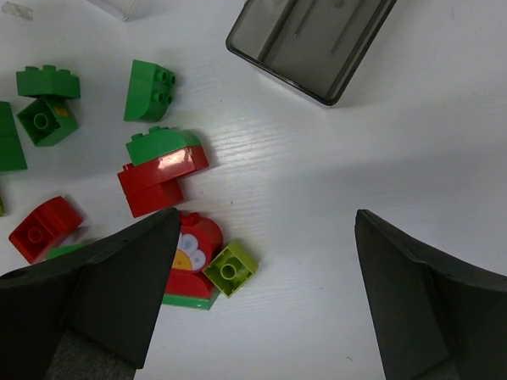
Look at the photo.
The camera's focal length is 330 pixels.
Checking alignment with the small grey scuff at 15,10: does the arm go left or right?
Left.
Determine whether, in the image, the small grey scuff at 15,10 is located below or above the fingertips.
Above.
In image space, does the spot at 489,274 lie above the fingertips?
No.
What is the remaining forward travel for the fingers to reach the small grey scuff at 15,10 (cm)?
Approx. 22 centimetres.
